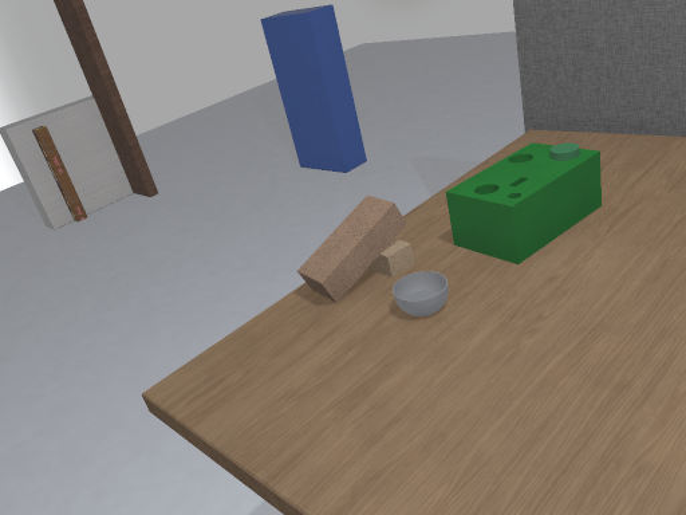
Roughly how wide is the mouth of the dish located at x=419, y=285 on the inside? about 2.4 in
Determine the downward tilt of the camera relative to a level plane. about 27 degrees
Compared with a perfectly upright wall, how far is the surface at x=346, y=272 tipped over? about 0 degrees
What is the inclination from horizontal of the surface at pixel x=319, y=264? about 21 degrees
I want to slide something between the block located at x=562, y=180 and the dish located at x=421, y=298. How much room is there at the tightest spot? about 3.8 in
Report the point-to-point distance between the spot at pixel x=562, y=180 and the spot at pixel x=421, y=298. about 9.2 in
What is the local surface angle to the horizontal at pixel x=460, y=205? about 90 degrees
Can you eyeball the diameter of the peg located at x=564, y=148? about 1.4 in
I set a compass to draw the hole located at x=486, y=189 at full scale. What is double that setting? about 1.2 in
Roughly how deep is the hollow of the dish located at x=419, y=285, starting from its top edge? about 0.9 in
